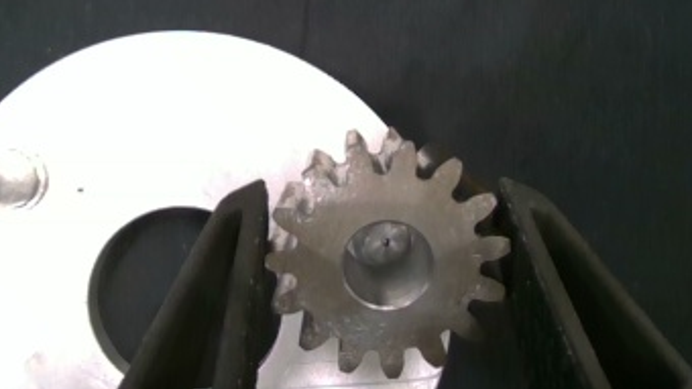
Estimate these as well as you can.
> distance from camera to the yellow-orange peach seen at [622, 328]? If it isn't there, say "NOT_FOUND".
NOT_FOUND
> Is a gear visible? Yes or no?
yes
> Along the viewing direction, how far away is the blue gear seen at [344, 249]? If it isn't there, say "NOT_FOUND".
NOT_FOUND
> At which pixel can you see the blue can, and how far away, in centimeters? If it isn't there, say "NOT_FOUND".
NOT_FOUND
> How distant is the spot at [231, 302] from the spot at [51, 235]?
9.8 centimetres
